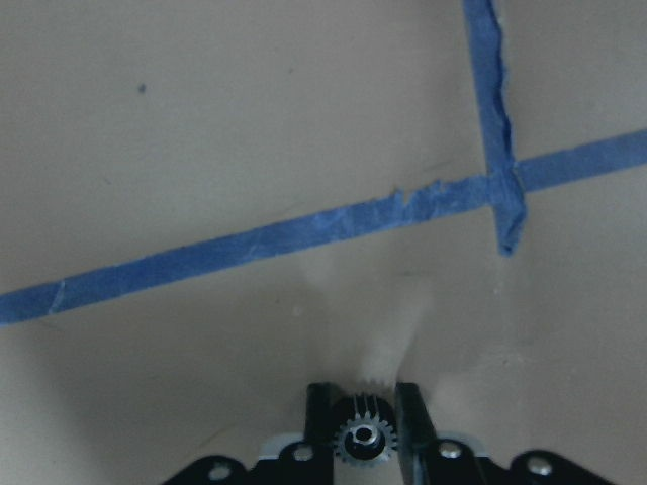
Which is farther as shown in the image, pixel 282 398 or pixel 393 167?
pixel 282 398

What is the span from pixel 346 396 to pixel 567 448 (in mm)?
82

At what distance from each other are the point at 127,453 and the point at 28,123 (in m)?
0.111

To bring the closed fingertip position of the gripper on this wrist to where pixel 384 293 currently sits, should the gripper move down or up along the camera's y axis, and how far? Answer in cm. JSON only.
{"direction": "up", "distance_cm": 4.2}

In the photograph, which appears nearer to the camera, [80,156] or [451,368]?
[80,156]

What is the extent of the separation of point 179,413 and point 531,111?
14.5 centimetres

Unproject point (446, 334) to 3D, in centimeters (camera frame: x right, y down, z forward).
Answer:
(3.9, 2.9, 15.1)

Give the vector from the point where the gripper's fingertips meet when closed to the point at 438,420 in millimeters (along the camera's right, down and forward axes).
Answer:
(26, 3, 1)

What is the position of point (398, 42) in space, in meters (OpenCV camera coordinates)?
(0.020, -0.054, 0.126)

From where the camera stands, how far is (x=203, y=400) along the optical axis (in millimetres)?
156

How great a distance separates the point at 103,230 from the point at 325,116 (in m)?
0.074

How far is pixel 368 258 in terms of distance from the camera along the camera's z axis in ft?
0.470

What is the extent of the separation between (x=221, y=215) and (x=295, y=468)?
0.235ft

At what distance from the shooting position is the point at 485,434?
16.3 centimetres

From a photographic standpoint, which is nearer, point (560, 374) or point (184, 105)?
point (184, 105)

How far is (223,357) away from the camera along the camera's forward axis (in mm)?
152

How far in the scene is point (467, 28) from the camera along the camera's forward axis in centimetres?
12.6

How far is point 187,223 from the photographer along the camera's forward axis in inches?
5.48

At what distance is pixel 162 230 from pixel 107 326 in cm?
3.7

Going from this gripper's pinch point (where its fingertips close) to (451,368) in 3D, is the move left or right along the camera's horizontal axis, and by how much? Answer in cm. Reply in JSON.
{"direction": "right", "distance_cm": 2.9}

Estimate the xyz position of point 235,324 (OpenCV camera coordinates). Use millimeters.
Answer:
(-29, 26, 149)

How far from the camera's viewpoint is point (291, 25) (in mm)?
124

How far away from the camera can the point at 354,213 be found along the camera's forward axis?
13.9 centimetres

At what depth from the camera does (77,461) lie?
6.39 inches

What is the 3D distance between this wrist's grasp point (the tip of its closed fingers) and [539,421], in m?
0.061
